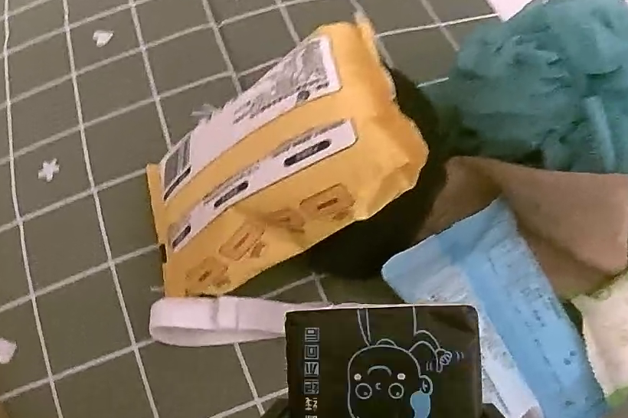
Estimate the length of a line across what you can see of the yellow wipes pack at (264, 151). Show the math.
Real size ≈ 7.2 cm
Opposite edges: (236, 98), (313, 245)
Size in pixels = √((313 − 236)² + (245 − 98)²) = 166 px
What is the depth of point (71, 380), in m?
0.245
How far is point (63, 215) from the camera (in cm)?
27.3
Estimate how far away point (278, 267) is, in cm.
27.7
